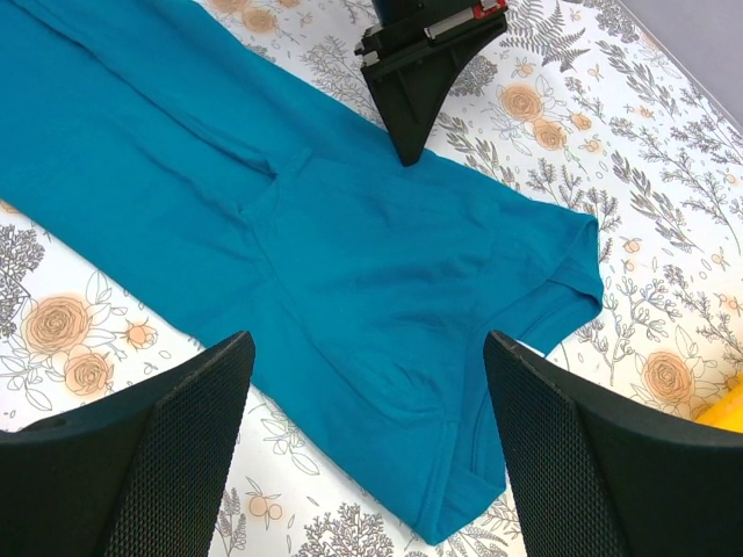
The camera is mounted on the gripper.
Left/right offset of the teal cloth seen at (236, 197) with respect to the end effector, in inches?
left 4.0
Is the teal cloth seen at (236, 197) still farther away than 20 in along the line the tool tip is pointing?
no
